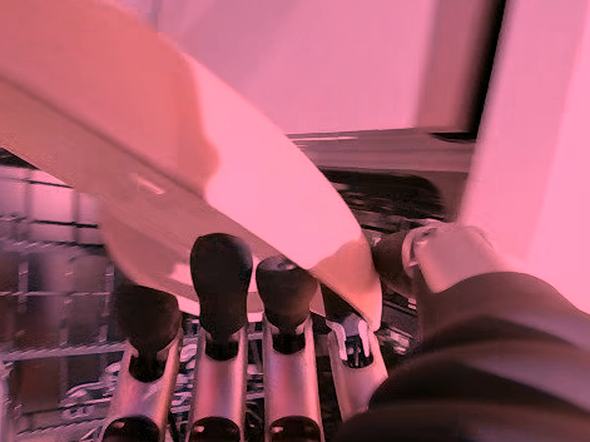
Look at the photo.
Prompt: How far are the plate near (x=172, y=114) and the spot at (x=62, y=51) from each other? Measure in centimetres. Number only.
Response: 1.9

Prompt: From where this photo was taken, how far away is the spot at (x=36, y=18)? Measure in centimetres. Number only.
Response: 5.9

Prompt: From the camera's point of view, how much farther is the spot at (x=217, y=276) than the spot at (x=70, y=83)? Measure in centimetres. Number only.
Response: 2.4

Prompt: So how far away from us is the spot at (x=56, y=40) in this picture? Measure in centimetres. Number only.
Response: 5.9

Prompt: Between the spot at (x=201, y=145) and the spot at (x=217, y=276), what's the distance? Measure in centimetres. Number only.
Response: 3.0

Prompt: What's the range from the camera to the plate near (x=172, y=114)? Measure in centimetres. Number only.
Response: 6.5

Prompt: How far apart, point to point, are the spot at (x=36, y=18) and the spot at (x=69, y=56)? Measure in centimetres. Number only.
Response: 0.7

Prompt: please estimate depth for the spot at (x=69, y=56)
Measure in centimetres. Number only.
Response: 6.0

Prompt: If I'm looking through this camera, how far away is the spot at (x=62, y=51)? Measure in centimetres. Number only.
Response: 5.9

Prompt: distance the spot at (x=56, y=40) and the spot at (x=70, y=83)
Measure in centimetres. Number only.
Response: 0.7

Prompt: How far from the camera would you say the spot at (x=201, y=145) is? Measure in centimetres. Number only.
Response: 6.7

